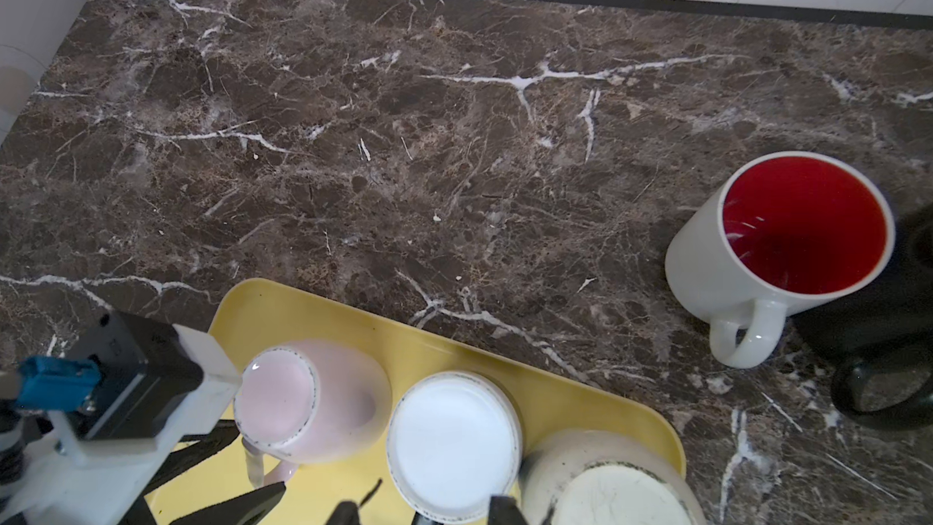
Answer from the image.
The pink mug at <313, 400> is offset from the red-lined mug at <785, 243>, in the camera's directions, by 32 centimetres left, 9 centimetres down and 6 centimetres back.
In image terms, to be aligned with the gripper, the all-black mug at <860, 328> must travel to the left.
Toward the yellow tray at <267, 312>, the pink mug at <313, 400> must move in the image in this vertical direction: up.
Decreasing the gripper's distance from the yellow tray at <267, 312> requires a lateral move to the left.
